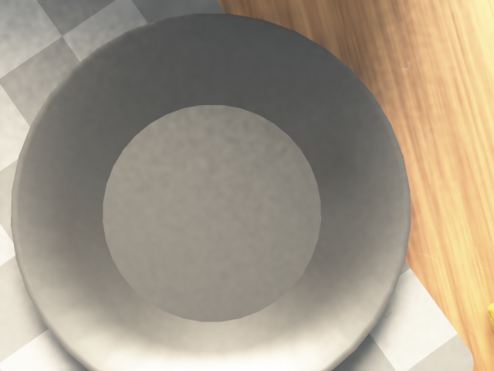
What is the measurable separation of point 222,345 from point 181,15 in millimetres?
137

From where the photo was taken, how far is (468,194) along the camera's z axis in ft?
1.669

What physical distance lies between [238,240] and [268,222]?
0.048 feet

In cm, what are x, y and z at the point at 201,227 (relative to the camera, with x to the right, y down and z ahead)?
(-1.9, 1.8, 49.9)

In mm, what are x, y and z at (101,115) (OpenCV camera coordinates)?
(-61, -29, 498)

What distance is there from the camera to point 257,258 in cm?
49.8

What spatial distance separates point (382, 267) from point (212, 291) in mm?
71

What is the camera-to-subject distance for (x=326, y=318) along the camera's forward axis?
1.594 feet

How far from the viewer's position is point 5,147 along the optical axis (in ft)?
1.665

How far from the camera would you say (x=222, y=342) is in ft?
1.604

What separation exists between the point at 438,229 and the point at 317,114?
2.82 inches

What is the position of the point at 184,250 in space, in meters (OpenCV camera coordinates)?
(-0.026, 0.027, 0.498)

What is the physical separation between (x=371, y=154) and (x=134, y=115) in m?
0.101

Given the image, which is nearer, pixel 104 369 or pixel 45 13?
pixel 104 369

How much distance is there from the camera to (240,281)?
49.7 centimetres

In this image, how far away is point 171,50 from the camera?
1.634 ft

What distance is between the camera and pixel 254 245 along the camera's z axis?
0.499m

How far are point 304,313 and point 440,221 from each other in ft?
0.235

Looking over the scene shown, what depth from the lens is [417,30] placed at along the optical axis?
518mm
